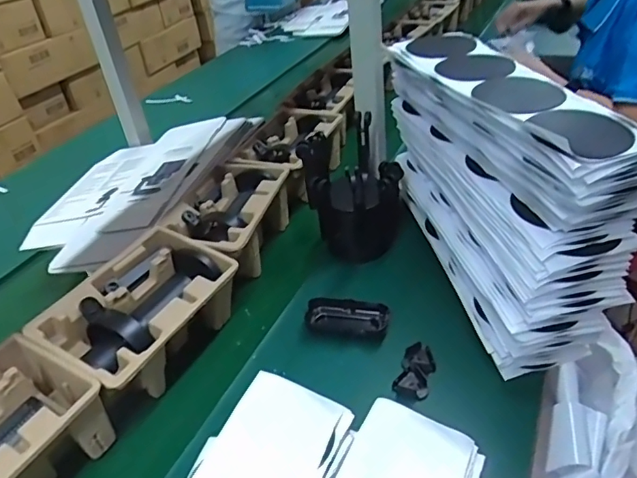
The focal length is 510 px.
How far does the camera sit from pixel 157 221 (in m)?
0.769

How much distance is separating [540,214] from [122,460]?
0.544 metres

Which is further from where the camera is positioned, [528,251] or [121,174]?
[121,174]

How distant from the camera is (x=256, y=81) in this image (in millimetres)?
1858

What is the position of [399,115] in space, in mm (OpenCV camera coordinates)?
(126, -190, 784)

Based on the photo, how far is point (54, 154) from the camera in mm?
1355

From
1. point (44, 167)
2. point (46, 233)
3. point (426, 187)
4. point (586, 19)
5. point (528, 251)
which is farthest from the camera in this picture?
point (44, 167)

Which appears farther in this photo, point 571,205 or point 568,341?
point 568,341

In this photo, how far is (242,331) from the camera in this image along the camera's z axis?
2.344 ft

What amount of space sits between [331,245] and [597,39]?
758mm

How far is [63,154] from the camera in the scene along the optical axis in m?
1.324

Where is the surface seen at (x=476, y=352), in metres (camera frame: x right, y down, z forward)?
(0.195, 0.139, 0.625)

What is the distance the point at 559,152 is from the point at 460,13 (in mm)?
1595

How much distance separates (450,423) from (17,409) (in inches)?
18.64

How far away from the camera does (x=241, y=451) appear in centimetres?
50.3

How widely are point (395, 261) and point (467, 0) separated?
4.845 feet

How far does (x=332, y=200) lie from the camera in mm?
739

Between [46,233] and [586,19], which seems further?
[586,19]

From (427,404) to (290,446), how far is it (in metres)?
0.177

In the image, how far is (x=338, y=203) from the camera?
0.738m

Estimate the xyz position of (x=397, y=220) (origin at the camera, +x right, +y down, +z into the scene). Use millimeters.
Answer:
(124, -29, 797)

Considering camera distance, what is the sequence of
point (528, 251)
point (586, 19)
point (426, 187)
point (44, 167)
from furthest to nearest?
point (44, 167), point (586, 19), point (426, 187), point (528, 251)

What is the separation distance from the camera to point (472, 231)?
63.1 cm
